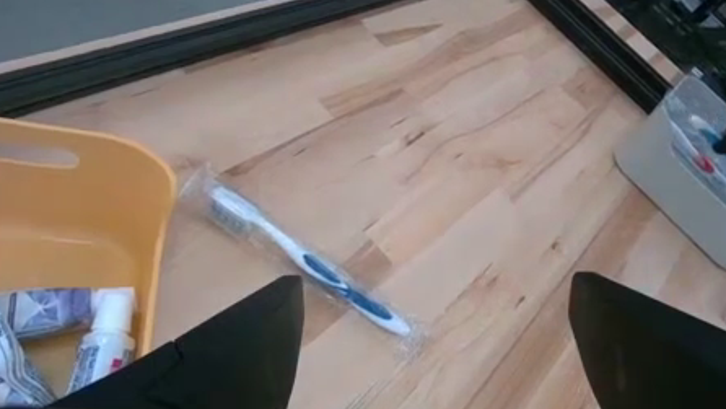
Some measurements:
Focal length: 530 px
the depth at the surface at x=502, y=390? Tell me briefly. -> The camera is 37.2 cm from the surface at x=502, y=390.
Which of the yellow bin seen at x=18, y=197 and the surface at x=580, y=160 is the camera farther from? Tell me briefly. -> The surface at x=580, y=160 is deeper.
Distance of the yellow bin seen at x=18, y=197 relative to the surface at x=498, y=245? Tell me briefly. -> roughly 34.0 cm
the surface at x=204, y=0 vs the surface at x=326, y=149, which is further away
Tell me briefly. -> The surface at x=204, y=0 is further.
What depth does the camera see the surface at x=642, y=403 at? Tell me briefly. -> About 8.0 cm from the camera.
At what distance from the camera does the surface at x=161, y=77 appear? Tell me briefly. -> Approximately 40.8 cm.
